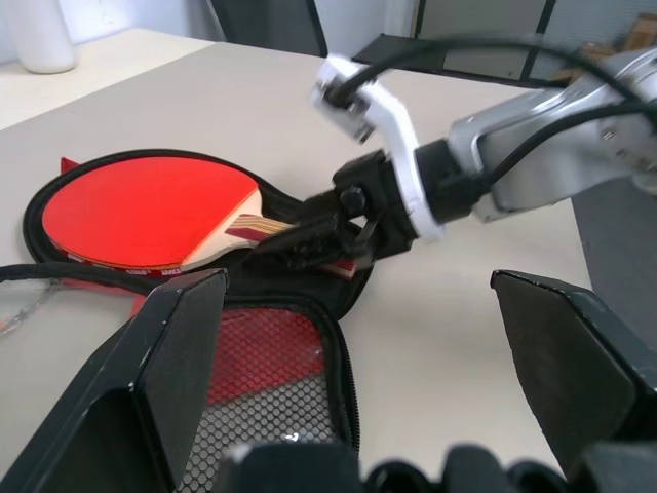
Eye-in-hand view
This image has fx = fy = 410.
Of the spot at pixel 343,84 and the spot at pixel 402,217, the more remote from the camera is the spot at pixel 402,217.
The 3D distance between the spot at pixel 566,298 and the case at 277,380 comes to 17.1 centimeters.
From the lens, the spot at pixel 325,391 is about 21.3 centimeters away.
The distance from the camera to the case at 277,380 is 21.8 centimeters.
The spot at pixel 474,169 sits 21.0 centimeters from the camera.
